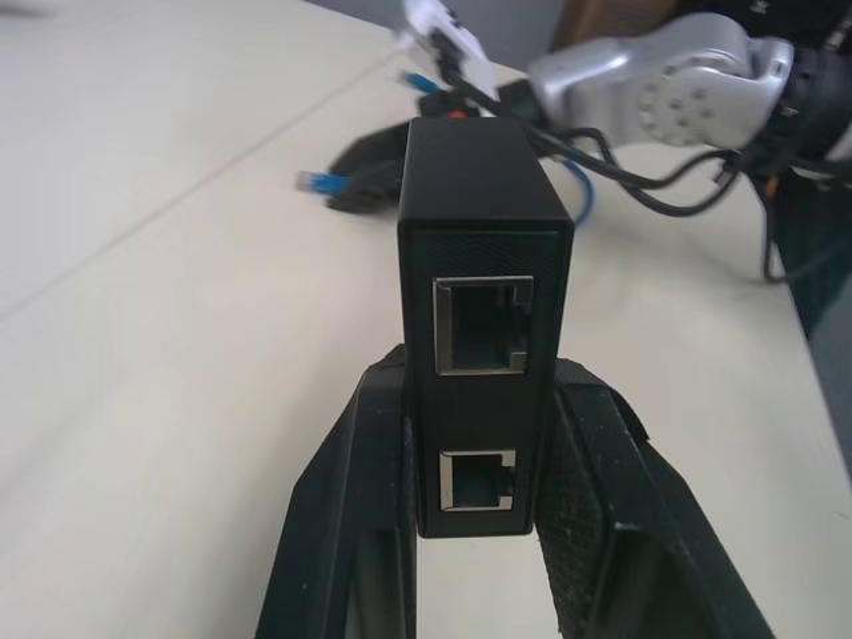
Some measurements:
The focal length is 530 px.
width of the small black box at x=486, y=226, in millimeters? About 20 mm, judging by the image.
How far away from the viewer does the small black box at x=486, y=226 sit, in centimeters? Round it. I'd say 6 cm.
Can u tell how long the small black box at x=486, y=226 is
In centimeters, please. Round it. 8 cm end to end.
